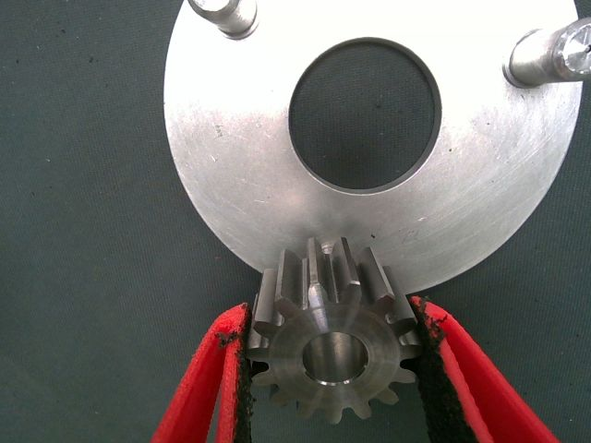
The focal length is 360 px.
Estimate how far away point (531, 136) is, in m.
0.115
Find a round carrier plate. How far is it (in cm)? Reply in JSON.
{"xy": [487, 168], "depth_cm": 11.9}
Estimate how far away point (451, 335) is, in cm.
7.8
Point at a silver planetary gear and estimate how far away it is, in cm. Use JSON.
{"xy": [333, 334], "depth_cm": 8.4}
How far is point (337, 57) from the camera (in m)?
0.118
